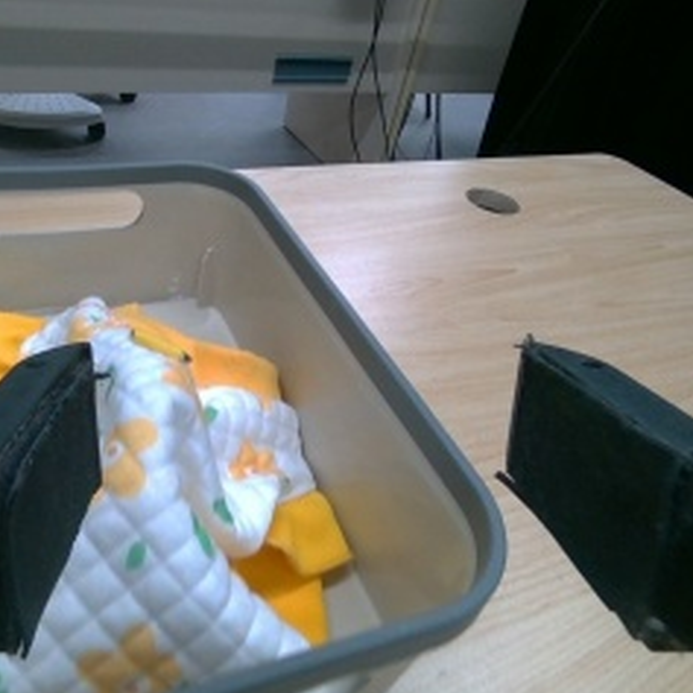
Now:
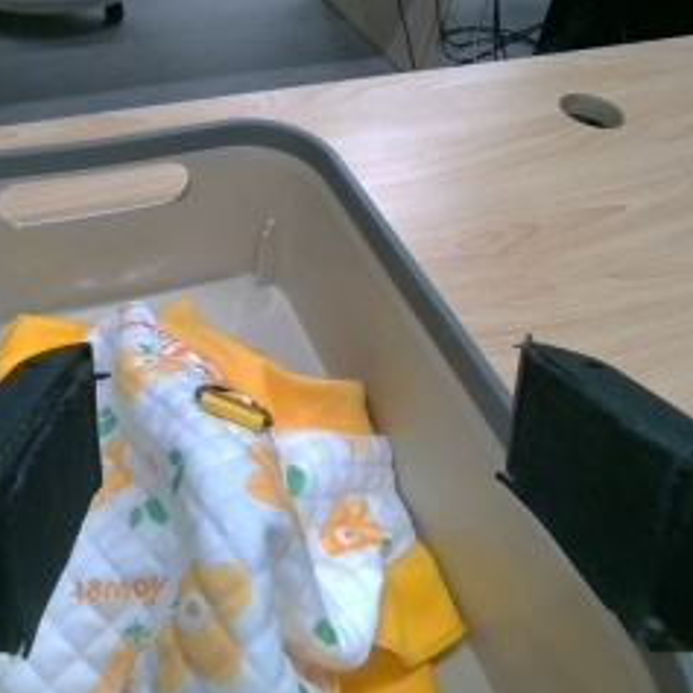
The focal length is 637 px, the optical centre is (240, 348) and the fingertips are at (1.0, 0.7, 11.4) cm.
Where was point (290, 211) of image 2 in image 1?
[226, 241]
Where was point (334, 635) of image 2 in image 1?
[230, 517]
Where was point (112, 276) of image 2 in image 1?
[72, 288]
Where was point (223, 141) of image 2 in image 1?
[173, 178]
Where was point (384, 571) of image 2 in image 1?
[282, 500]
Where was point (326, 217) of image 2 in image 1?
[251, 239]
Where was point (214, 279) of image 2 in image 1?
[161, 299]
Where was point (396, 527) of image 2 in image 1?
[297, 475]
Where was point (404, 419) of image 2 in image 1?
[312, 397]
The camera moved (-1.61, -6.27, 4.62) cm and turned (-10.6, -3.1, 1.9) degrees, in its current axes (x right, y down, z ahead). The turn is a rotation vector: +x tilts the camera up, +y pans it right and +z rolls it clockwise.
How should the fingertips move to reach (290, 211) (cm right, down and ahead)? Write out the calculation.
Match in image 1: (226, 241)
Lens distortion: small
Without the rotation = (226, 241) rotated by (10.6, 3.1, -1.9) degrees = (255, 114)
Shift in y = 114 - 211 = -97 px
Pixels from centre = 114 - 348 = -234 px
Depth = (focal length · move down - pixels from centre · move ahead) / shift = (637 · (-6.27) - (-234) · 4.62) / (-97) = (-3993.99 - (-1081.08)) / (-97) = -2912.91 / (-97) = 30.0 cm
Right of the camera = (x - centre x) · depth / focal length = (290 - 240) · 30.0 / 637 = 2.4 cm
Down from the camera = (y - centre y) · depth / focal length = (211 - 348) · 30.0 / 637 = -6.5 cm
Offset = (right, down, depth) - fingertips = (2.4, -6.5, 30.0) - (1.0, 0.7, 11.4) = (1.4, -7.2, 18.6) cm
Would closing now pinch that exact spot? no
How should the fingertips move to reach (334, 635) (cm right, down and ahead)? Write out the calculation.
Match in image 1: (230, 517)
Lens distortion: small
Without the rotation = (230, 517) rotated by (10.6, 3.1, -1.9) degrees = (268, 395)
Shift in y = 395 - 635 = -240 px
Pixels from centre = 395 - 348 = 47 px
Depth = (focal length · move down - pixels from centre · move ahead) / shift = (637 · (-6.27) - 47 · 4.62) / (-240) = (-3993.99 - 217.14) / (-240) = -4211.13 / (-240) = 17.5 cm
Right of the camera = (x - centre x) · depth / focal length = (334 - 240) · 17.5 / 637 = 2.6 cm
Down from the camera = (y - centre y) · depth / focal length = (635 - 348) · 17.5 / 637 = 7.9 cm
Offset = (right, down, depth) - fingertips = (2.6, 7.9, 17.5) - (1.0, 0.7, 11.4) = (1.6, 7.2, 6.1) cm
Would closing now pinch that exact spot? no
